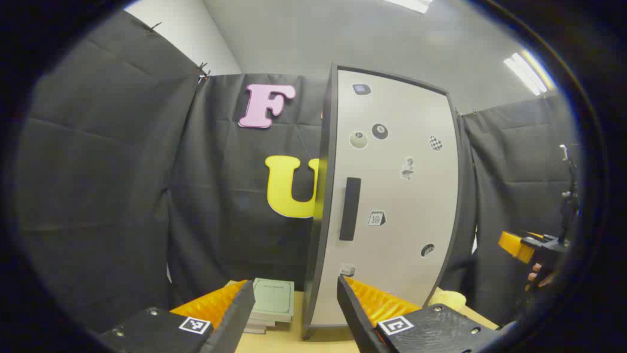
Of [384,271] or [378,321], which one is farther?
[384,271]

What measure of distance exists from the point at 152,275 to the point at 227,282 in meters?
0.419

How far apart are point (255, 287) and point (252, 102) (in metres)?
1.086

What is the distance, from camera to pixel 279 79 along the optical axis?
109.2 centimetres

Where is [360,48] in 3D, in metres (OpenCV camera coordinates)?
(0.687, -1.982, 1.962)

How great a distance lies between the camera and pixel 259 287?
0.636m

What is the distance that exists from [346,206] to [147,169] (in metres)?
0.880

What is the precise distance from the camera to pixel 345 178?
41.8cm

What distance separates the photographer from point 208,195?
83.7cm

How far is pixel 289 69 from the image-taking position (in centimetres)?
250.1

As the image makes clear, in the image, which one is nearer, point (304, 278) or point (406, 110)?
point (406, 110)

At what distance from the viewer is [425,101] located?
0.467m

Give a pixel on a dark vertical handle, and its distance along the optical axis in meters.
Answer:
[350, 208], 0.398 meters

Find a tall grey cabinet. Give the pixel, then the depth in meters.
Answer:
(393,195), 0.419 meters

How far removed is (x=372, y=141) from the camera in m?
0.432

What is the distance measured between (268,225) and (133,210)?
0.663 metres

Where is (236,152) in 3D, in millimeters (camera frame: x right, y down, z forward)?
(-394, -146, 915)

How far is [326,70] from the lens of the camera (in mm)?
2444

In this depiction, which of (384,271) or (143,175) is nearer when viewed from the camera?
(384,271)
